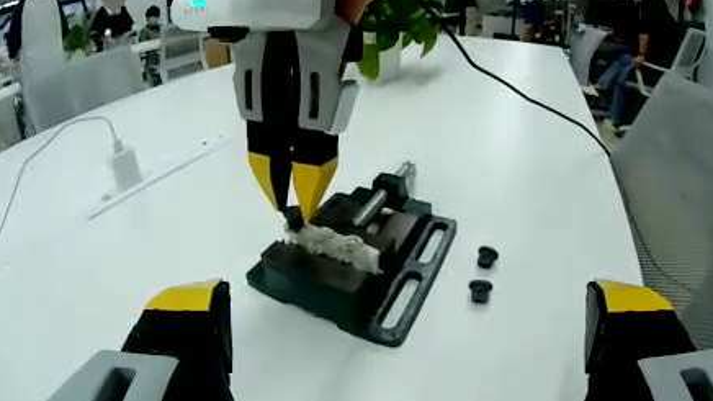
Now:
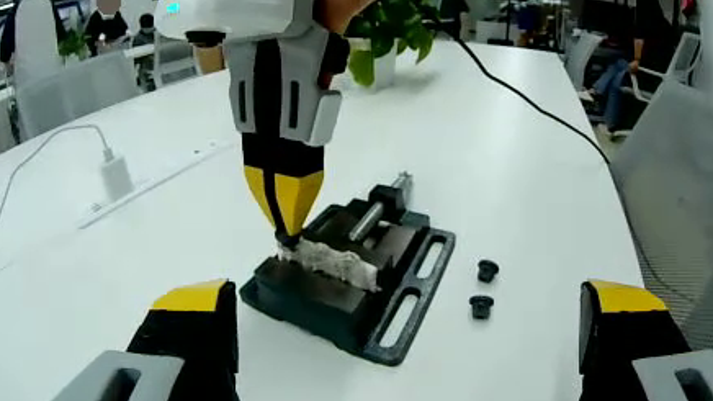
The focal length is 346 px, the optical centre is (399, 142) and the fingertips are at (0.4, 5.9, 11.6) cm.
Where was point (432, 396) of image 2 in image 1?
[432, 377]
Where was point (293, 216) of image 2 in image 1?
[310, 202]
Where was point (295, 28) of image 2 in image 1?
[321, 22]
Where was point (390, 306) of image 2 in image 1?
[391, 290]
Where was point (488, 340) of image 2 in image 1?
[487, 324]
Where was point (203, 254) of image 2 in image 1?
[208, 244]
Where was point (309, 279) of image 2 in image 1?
[314, 261]
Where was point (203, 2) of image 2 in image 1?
out of view
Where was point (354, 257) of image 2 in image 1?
[357, 241]
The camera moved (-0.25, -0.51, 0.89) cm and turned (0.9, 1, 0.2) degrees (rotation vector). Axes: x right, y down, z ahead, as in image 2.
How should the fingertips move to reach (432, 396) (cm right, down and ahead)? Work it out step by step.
Same point in image 1: (432, 377)
Lens distortion: too large to triangulate
Depth ~ 17.4 cm
Right of the camera ~ 2.1 cm
Down from the camera ~ 16.1 cm
Offset = (right, down, depth) - fingertips = (2.1, 16.1, 17.4) - (0.4, 5.9, 11.6) = (1.7, 10.2, 5.8) cm
If I closed now, would that point be between the fingertips? no
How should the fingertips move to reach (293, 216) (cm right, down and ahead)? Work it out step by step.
Same point in image 1: (310, 202)
Lens distortion: too large to triangulate
Depth ~ 20.7 cm
Right of the camera ~ -6.7 cm
Down from the camera ~ 4.7 cm
Offset = (right, down, depth) - fingertips = (-6.7, 4.7, 20.7) - (0.4, 5.9, 11.6) = (-7.1, -1.2, 9.1) cm
If I closed now, would that point be between the fingertips? no
